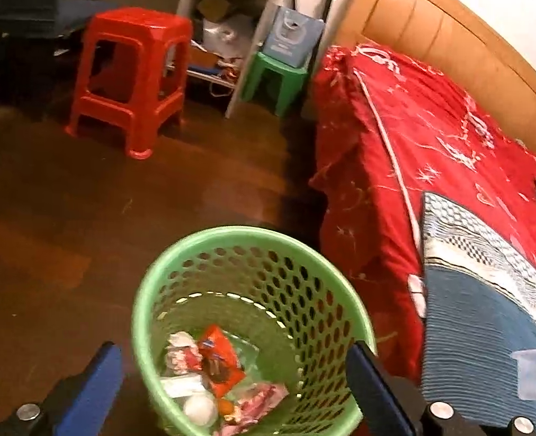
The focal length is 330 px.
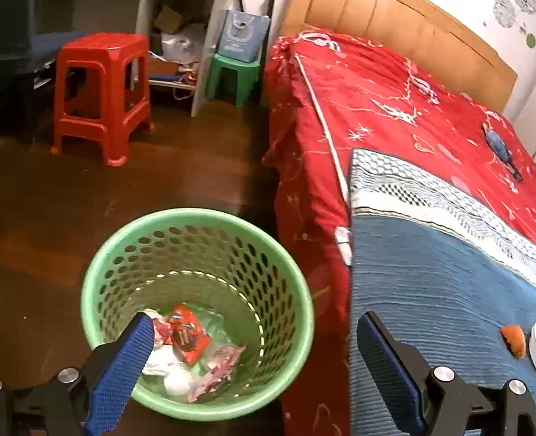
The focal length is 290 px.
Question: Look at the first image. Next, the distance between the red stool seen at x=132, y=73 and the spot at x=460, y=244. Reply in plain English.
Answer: Going straight from the red stool seen at x=132, y=73 to the spot at x=460, y=244 covers 103.0 centimetres.

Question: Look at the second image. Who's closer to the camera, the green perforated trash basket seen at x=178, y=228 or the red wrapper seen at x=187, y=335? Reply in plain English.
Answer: Of the green perforated trash basket seen at x=178, y=228 and the red wrapper seen at x=187, y=335, the shallower in depth is the green perforated trash basket.

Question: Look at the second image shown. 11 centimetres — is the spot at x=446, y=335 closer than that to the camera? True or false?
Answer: False

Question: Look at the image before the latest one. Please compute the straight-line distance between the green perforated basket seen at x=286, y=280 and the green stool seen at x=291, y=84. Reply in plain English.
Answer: A string stretched from the green perforated basket seen at x=286, y=280 to the green stool seen at x=291, y=84 would measure 137.2 centimetres.

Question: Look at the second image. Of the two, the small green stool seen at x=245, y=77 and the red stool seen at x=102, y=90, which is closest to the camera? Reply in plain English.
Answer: The small green stool seen at x=245, y=77 and the red stool seen at x=102, y=90 differ in depth, and the closer of them is the red stool.

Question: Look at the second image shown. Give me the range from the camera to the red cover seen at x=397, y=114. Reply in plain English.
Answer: The depth of the red cover seen at x=397, y=114 is 75.4 centimetres.

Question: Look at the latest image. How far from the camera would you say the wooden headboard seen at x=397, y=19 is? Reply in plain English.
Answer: The distance from the camera to the wooden headboard seen at x=397, y=19 is 132.7 centimetres.

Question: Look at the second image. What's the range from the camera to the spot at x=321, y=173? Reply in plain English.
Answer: In camera coordinates, the spot at x=321, y=173 has a depth of 47.1 centimetres.

